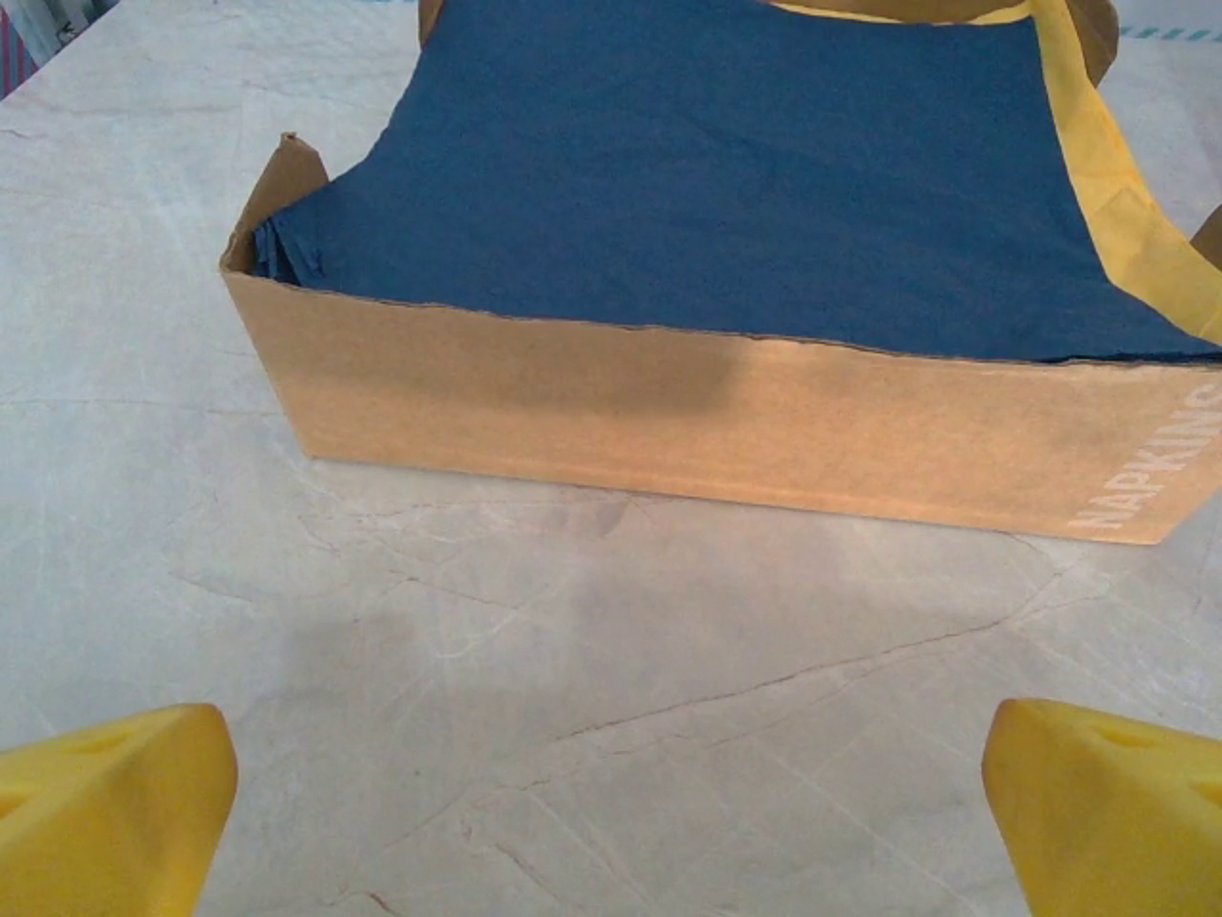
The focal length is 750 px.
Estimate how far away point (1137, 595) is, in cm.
16.5
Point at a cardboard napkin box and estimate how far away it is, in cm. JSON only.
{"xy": [726, 409], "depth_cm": 14.8}
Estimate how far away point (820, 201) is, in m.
0.191
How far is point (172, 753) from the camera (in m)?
0.082
